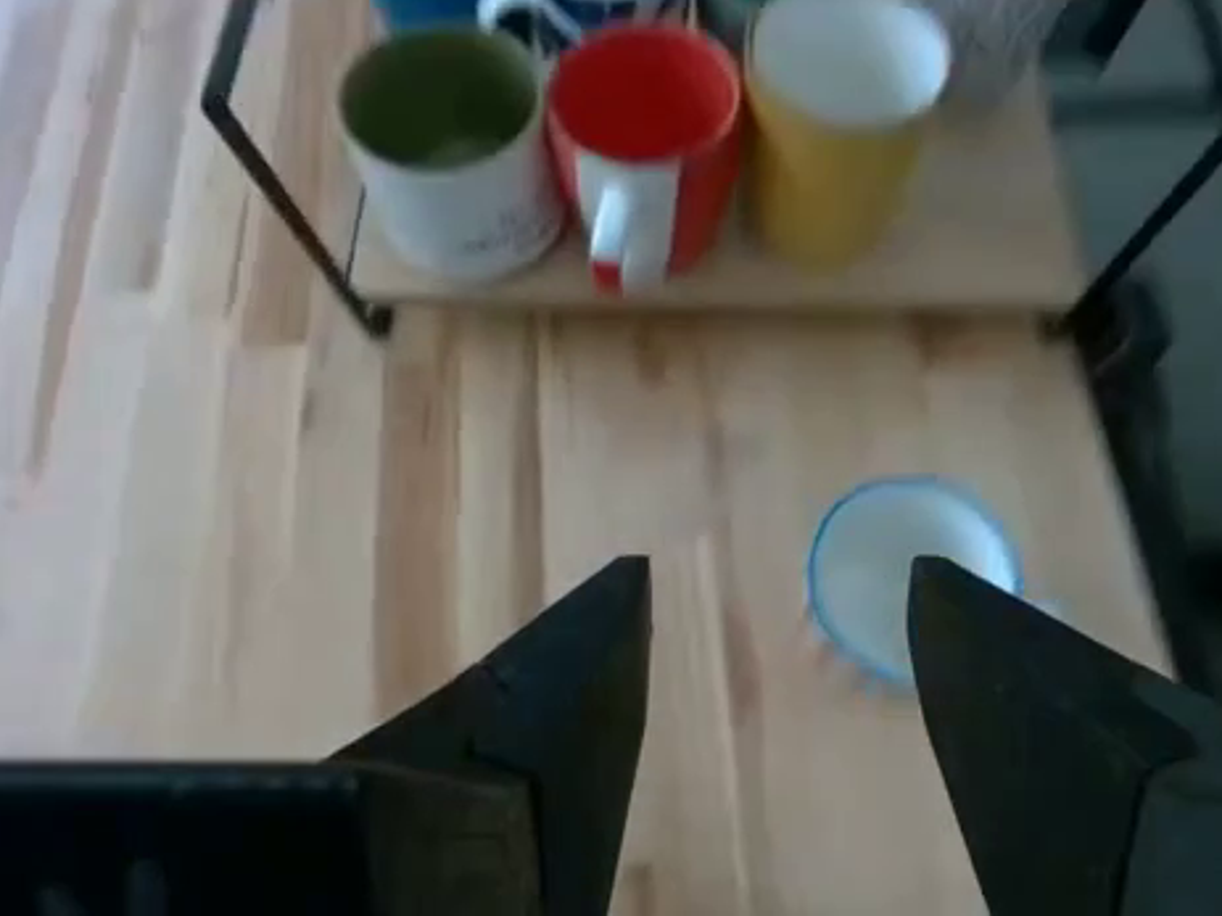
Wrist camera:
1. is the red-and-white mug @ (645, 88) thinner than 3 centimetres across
no
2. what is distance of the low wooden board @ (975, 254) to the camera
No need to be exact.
48 centimetres
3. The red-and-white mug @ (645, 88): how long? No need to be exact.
12 centimetres
